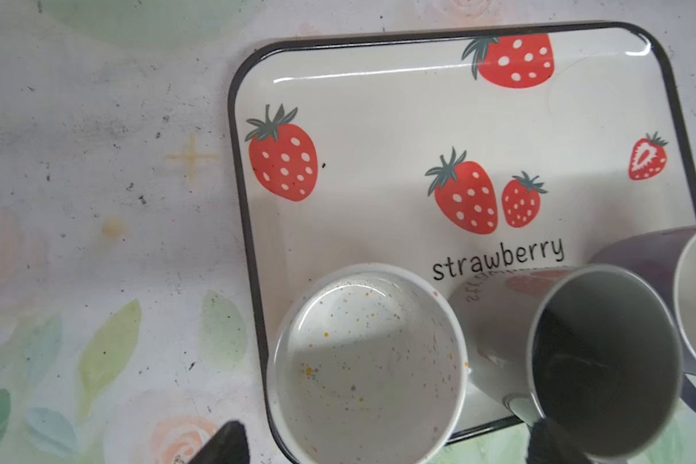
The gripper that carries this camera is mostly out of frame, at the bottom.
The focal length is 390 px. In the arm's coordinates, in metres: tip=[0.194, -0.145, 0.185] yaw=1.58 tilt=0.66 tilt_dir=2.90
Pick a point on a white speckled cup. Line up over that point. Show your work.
White speckled cup: pixel (367, 357)
Going straight down, the gripper lands at: (338, 352)
Error right in the image ≈ 0.019 m
Error up in the image ≈ -0.004 m
Image right, in the arm's axes = (cos(yaw), sin(yaw)) = (cos(1.58), sin(1.58)) = (-0.009, 1.000)
Image up, in the arm's axes = (-sin(yaw), cos(yaw)) = (-1.000, -0.009)
Move = error right × image right + error up × image up = 0.019 × (-0.009, 1.000) + (-0.004) × (-1.000, -0.009) = (0.004, 0.019) m
Goal = tip + move = (0.194, -0.145) + (0.004, 0.019) = (0.198, -0.126) m
Length of the move = √(0.004² + 0.019²) = 0.019 m
Lined up before the move (within 0.02 m)? 0.019 < 0.02, so yes
